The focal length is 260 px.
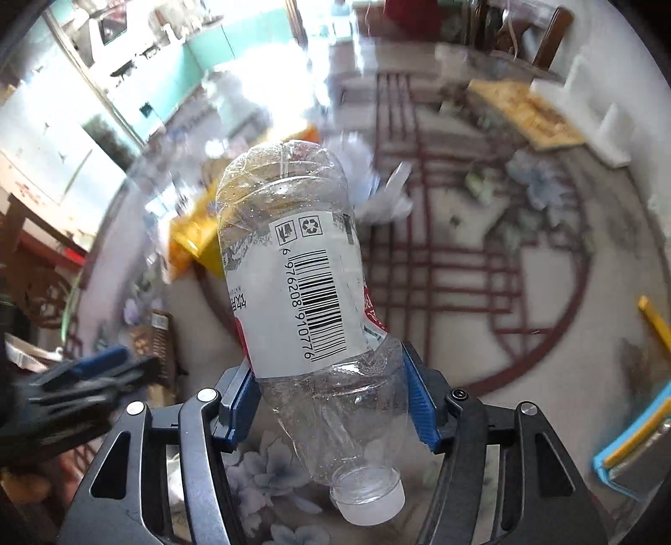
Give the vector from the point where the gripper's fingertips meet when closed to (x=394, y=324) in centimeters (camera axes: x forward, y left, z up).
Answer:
(4.0, -4.2, 0.3)

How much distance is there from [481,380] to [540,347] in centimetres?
5.8

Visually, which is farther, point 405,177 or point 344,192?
point 405,177

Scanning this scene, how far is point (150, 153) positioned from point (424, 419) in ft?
1.68

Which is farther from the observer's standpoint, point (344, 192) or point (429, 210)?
point (429, 210)

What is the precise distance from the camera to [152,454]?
0.05m

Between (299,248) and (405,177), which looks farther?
(405,177)

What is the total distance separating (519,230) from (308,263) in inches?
7.76

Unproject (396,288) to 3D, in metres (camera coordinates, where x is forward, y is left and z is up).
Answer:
(0.178, -0.046, -0.009)

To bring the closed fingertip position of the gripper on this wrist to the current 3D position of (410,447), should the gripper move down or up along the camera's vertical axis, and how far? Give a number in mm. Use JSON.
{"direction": "down", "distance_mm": 76}

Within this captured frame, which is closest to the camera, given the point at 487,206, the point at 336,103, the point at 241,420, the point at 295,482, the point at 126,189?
the point at 241,420

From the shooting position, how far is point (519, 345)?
5.69 inches

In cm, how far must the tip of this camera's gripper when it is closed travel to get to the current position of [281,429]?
8.2

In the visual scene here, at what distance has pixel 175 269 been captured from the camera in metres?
0.20

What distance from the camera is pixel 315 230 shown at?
0.281 feet

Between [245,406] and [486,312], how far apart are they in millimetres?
164

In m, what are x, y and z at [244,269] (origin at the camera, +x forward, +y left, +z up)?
(0.087, 0.030, 0.002)

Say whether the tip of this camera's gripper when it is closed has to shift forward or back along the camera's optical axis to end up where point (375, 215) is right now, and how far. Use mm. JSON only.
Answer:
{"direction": "forward", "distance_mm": 42}

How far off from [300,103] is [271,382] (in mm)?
344

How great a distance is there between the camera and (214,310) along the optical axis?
0.20 m

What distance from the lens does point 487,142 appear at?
8.60 inches

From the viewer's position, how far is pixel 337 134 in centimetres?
25.2

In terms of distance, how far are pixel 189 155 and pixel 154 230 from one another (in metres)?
0.17

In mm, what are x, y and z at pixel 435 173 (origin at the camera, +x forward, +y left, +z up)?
(211, -97, 94)

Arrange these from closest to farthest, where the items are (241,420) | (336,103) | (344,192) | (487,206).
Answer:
(241,420), (344,192), (487,206), (336,103)

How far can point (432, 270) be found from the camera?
17.8 cm

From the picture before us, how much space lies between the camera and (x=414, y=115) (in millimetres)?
249
